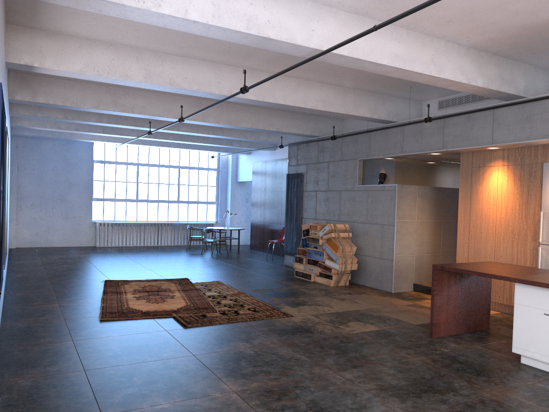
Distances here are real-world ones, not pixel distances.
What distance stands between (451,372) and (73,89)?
27.8 feet

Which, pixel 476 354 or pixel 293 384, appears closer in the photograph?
pixel 293 384

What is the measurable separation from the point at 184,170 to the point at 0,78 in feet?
44.8

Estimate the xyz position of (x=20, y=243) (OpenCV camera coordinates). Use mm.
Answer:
(-8891, 888, 15373)

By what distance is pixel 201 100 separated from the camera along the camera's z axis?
1065 centimetres

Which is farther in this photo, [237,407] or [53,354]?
[53,354]

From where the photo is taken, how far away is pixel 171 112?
10318mm

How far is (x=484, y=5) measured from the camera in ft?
17.3

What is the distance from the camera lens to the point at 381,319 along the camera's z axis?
7.10 meters

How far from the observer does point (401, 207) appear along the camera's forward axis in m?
9.41

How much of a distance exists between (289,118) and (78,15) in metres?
6.39

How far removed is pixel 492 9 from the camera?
17.7 feet

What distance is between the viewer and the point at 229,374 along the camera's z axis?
4652 millimetres

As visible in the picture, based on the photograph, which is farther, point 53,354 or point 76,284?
point 76,284

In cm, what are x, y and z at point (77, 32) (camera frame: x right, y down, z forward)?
(-301, -254, 657)

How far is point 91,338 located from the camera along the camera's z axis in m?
5.70

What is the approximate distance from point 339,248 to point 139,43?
17.5 ft

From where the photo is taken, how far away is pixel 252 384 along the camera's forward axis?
443 centimetres

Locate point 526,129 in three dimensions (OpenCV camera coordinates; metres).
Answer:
(3.40, -1.28, 6.98)

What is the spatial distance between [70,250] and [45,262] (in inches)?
121

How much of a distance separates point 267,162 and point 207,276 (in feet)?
21.4

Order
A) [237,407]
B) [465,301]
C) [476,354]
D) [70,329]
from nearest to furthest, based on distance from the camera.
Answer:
[237,407]
[476,354]
[70,329]
[465,301]

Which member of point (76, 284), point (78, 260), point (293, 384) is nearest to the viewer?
point (293, 384)
